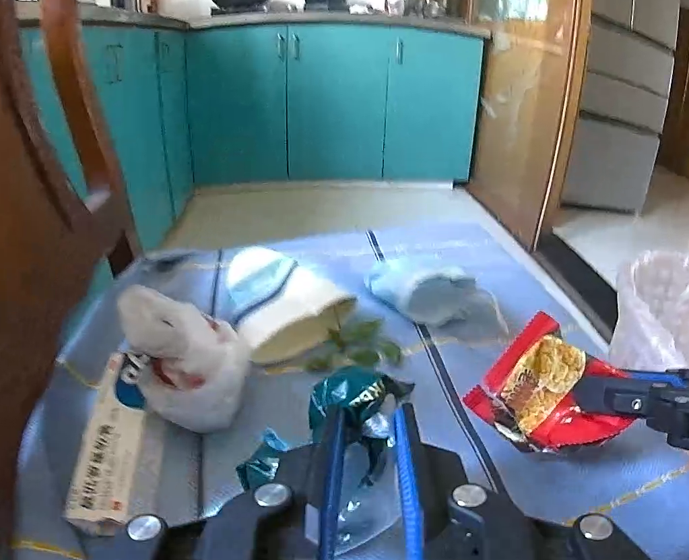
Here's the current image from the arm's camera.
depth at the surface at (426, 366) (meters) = 0.28
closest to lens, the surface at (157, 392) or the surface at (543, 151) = surface at (157, 392)
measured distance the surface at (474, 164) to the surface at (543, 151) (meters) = 0.60
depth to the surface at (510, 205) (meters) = 1.55
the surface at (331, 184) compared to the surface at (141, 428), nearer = surface at (141, 428)
